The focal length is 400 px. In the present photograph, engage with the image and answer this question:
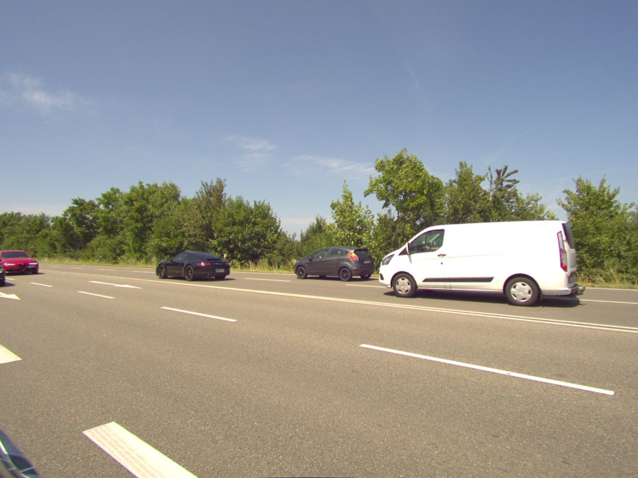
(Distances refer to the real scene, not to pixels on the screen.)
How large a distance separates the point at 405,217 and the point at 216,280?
42.0 ft

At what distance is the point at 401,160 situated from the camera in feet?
76.7

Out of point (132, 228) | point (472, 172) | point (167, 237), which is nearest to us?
point (472, 172)

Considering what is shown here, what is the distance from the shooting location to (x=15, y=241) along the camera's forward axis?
7744 cm

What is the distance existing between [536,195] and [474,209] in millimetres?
3002

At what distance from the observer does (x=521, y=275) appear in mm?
9263

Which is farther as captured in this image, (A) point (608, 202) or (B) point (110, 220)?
(B) point (110, 220)

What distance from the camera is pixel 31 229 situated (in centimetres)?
7440

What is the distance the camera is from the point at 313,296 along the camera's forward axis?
38.3 feet

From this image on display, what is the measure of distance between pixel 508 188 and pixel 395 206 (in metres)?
6.43

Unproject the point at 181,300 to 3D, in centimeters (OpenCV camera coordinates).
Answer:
(-397, 173, 1141)

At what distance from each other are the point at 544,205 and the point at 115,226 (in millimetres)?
49306

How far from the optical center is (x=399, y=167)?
77.3 ft

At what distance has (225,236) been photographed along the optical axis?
31661mm

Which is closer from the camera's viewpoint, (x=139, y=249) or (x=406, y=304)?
(x=406, y=304)

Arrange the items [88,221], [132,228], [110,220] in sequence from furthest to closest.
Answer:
[88,221] > [110,220] > [132,228]

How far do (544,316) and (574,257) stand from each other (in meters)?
1.48

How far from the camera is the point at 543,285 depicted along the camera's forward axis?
29.6 feet

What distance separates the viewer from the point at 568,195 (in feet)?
66.6

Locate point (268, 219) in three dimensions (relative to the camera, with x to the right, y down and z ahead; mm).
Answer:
(-4269, -1557, 33151)

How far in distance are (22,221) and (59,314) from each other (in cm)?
8626

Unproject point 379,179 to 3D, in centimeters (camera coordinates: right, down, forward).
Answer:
(351, -337, 2338)

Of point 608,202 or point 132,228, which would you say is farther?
point 132,228
